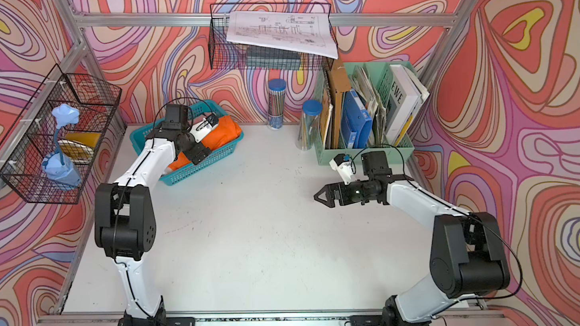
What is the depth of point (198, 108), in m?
1.178
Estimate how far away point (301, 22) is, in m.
0.869
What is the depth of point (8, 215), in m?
0.687
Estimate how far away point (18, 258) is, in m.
0.713
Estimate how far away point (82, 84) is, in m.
0.956
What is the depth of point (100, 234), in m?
0.522
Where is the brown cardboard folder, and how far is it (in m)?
(339, 76), 0.903 m
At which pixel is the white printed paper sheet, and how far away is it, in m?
(301, 32), 0.846 m
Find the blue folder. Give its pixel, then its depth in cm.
(357, 122), 97.2 cm
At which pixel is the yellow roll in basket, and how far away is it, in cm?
(77, 146), 71.5 cm
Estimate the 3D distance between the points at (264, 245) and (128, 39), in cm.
80.8
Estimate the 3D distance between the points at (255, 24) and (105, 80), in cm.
59.9
